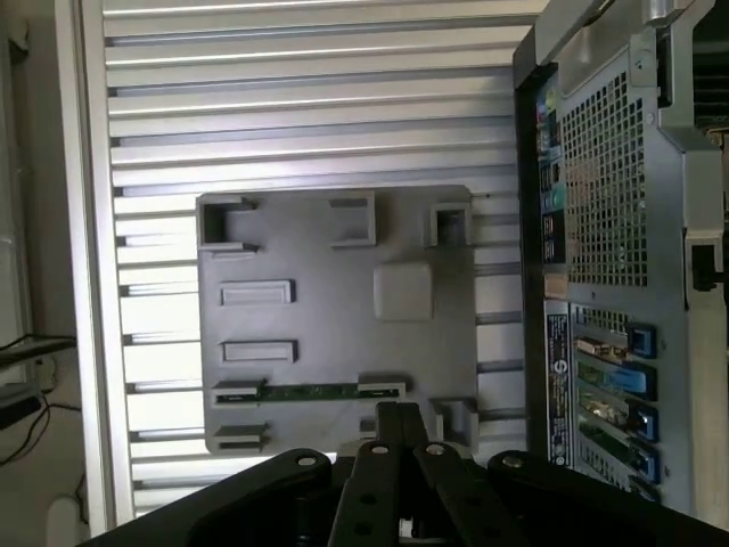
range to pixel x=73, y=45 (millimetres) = 356
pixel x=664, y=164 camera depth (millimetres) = 200
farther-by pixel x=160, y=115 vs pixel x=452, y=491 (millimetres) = 274
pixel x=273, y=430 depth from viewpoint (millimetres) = 354
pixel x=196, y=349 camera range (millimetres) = 360
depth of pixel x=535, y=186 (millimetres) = 340
